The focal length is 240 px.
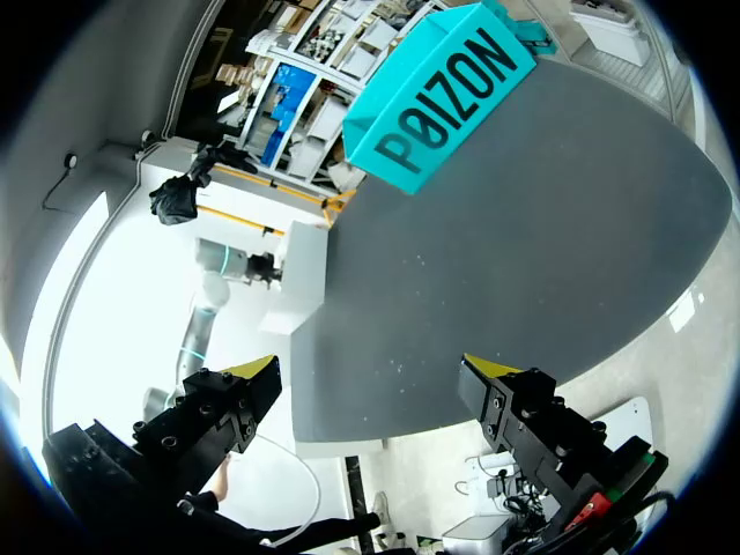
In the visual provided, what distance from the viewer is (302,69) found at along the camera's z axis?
1.461 metres

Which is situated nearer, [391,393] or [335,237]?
[391,393]

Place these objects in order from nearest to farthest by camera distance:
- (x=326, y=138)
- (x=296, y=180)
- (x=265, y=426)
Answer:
(x=265, y=426) → (x=326, y=138) → (x=296, y=180)

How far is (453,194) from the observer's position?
38.0cm

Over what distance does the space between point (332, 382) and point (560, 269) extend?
543mm

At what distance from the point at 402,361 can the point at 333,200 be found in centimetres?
222.2

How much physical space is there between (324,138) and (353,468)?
2.910 meters

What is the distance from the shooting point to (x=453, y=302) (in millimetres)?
328

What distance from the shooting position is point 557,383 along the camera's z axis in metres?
0.175

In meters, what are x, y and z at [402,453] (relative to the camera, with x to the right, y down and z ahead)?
(0.193, 1.092, 1.183)

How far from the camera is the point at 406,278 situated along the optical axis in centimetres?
43.2

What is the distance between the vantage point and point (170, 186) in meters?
1.173

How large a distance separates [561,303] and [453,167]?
300mm

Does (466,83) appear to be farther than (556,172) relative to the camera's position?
Yes

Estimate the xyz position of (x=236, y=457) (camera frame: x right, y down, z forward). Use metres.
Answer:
(-0.886, 1.205, 1.081)

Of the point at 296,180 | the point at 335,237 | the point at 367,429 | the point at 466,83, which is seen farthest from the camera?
the point at 296,180

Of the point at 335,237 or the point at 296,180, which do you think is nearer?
the point at 335,237

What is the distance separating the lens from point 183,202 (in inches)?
48.78

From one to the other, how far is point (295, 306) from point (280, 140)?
2.066m

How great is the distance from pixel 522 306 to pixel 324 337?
0.545m

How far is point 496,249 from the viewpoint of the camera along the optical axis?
0.942 feet

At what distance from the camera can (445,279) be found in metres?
0.354

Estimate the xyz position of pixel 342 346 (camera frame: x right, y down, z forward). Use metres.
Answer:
(-0.068, 0.173, 0.566)
